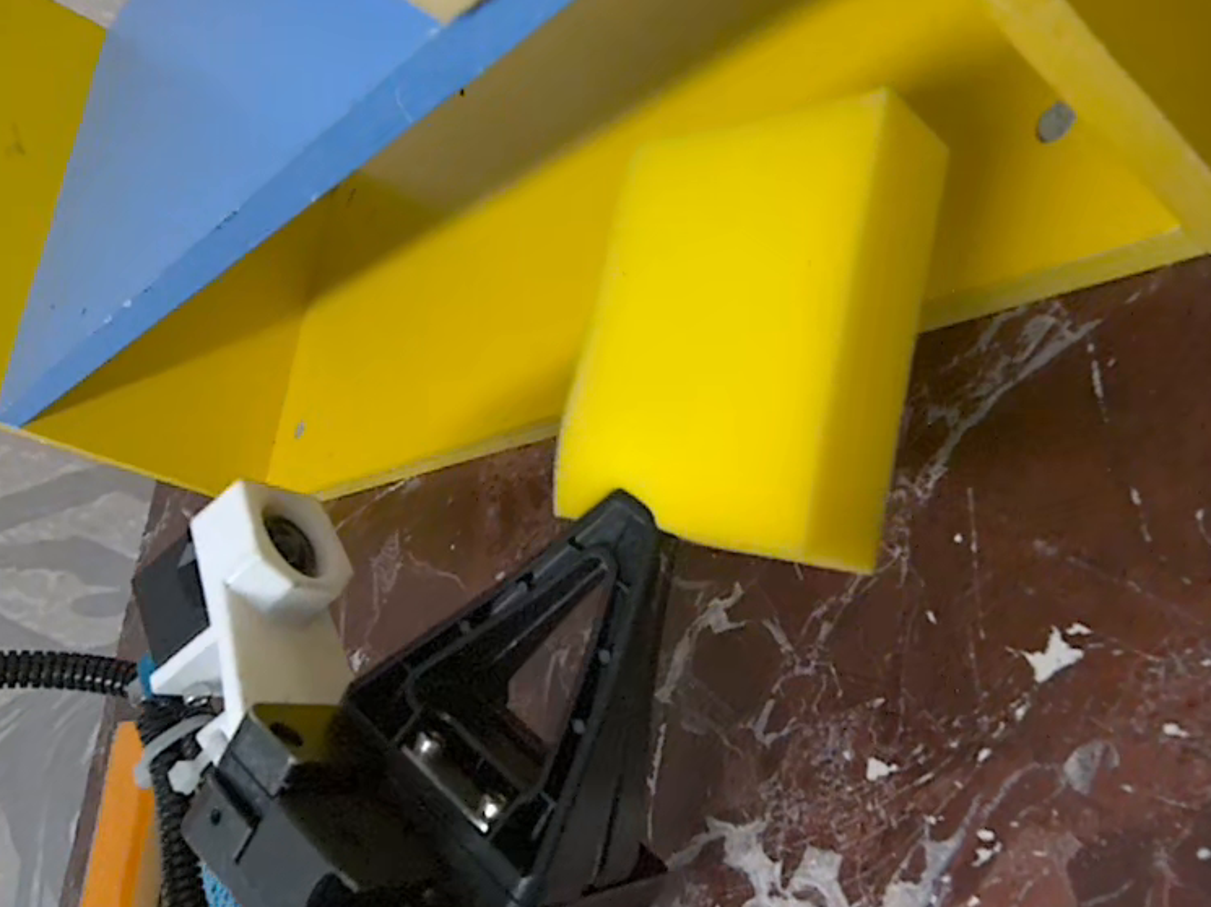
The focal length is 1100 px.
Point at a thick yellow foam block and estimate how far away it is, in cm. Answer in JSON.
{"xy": [737, 400], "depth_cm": 22.4}
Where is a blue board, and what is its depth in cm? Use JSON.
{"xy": [270, 69], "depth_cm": 29.0}
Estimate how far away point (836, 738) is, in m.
0.28
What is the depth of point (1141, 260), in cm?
24.1
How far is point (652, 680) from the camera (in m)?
0.24
